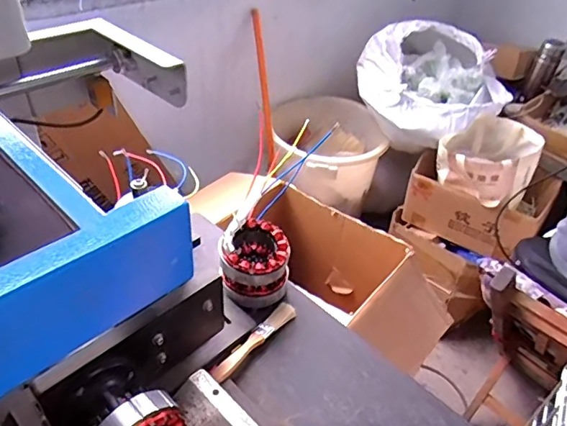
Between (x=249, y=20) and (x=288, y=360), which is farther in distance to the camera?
(x=249, y=20)

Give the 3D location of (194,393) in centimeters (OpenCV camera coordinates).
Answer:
(-8.6, 17.3, 47.2)

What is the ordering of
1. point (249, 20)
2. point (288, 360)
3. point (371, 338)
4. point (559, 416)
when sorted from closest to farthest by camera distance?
1. point (288, 360)
2. point (559, 416)
3. point (371, 338)
4. point (249, 20)

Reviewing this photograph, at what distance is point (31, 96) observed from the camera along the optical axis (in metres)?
0.50

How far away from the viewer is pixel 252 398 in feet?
1.74

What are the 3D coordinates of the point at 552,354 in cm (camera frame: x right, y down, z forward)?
(56.8, 29.8, 103.6)

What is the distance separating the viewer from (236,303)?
2.016ft

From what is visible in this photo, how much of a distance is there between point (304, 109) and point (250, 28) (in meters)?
0.35

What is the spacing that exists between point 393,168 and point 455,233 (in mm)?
388

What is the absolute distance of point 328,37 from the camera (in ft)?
5.61

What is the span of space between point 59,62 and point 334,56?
1384 millimetres

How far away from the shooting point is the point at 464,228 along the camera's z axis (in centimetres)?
138.2

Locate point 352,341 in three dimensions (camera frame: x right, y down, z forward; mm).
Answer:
(85, 156, 598)

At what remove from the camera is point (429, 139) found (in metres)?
1.38

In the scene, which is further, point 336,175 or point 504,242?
point 336,175

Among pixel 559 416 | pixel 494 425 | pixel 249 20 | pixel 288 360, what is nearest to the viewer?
pixel 288 360

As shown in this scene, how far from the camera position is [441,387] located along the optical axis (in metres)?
1.41

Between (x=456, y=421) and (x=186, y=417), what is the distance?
289 millimetres

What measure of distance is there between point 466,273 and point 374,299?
0.45 m

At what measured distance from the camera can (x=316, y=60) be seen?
1748mm

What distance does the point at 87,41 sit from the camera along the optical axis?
499mm

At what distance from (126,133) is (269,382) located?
974 millimetres

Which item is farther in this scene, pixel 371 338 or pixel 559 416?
pixel 371 338
